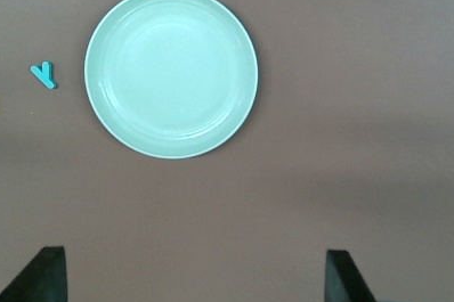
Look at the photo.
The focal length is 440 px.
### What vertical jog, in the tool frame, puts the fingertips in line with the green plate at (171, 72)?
up by 0.049 m

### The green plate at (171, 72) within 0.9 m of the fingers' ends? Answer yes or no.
yes

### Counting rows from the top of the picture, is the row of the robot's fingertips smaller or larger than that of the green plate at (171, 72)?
larger

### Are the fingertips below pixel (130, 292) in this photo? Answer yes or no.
no

